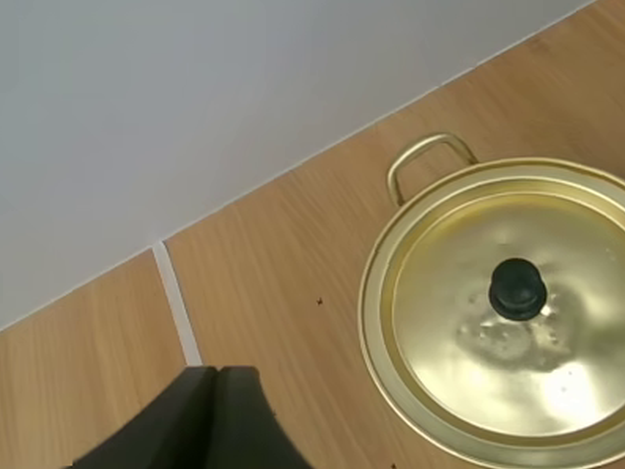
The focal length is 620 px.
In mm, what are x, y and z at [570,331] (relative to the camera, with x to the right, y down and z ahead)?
(127, 48, 306)

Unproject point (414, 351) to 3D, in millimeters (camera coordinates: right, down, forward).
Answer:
(55, 63, 333)

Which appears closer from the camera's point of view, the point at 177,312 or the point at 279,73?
the point at 279,73

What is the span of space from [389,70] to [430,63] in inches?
1.33

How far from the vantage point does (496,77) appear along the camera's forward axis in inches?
18.56

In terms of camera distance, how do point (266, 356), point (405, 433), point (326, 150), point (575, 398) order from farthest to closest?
point (326, 150)
point (266, 356)
point (405, 433)
point (575, 398)

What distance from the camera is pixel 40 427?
47.3cm

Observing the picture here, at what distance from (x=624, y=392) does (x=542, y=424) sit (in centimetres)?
4.0

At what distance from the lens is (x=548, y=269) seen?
322mm

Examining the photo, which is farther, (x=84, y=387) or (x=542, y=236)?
(x=84, y=387)

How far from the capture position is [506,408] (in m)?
0.303

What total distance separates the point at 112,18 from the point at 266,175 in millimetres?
192

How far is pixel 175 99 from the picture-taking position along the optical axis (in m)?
0.398

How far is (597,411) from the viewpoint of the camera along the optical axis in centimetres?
28.9

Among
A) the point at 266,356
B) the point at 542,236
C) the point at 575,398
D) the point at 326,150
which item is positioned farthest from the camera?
the point at 326,150

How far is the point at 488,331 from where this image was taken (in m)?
0.317

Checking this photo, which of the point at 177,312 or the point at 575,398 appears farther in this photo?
the point at 177,312

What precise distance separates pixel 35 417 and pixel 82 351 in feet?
0.207

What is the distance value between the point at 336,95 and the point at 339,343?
18.0 centimetres

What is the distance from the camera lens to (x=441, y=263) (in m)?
0.347

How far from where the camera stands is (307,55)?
1.347 feet

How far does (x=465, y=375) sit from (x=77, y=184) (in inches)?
11.37

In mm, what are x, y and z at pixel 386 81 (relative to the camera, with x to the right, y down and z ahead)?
(55, -114, 459)
